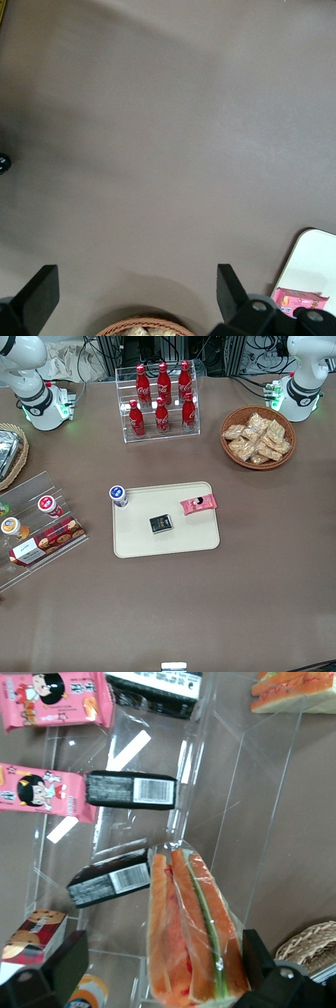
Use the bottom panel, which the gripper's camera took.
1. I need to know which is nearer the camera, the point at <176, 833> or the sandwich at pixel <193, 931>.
sandwich at pixel <193, 931>
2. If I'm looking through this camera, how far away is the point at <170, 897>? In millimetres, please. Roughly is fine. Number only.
177
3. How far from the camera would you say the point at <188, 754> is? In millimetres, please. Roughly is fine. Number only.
355
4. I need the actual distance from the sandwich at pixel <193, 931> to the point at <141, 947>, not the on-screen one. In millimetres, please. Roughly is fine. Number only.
283
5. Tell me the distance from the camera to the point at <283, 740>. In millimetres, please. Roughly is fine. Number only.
353
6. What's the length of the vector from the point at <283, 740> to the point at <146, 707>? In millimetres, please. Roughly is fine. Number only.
212
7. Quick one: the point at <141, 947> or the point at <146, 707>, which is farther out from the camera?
point at <141, 947>
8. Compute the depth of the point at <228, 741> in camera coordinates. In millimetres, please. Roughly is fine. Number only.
354
